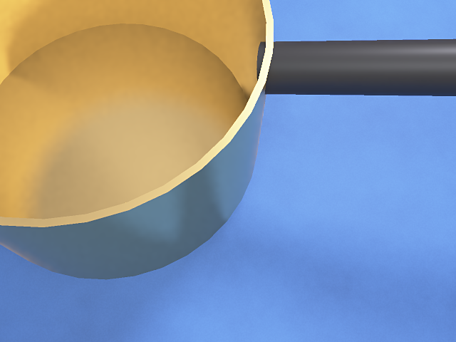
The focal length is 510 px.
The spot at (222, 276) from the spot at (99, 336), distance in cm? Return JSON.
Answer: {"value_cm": 6.7}
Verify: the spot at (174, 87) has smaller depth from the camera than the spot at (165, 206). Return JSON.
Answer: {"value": false}
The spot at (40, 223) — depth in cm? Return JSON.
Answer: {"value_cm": 17.7}
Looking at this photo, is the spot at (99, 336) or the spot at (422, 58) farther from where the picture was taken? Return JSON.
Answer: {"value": "spot at (99, 336)"}
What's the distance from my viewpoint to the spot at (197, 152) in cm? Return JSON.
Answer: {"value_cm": 28.9}
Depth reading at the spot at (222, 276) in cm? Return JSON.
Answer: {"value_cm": 26.4}
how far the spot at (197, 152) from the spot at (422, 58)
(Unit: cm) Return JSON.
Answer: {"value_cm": 13.6}
